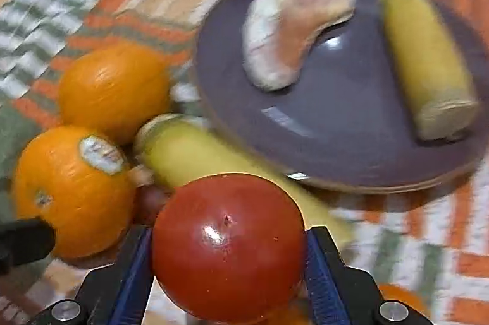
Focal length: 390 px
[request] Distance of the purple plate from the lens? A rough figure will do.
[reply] 0.21 meters.
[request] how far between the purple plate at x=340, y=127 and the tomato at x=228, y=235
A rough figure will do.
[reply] 0.13 meters.
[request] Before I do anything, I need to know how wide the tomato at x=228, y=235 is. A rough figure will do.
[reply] 0.04 meters.
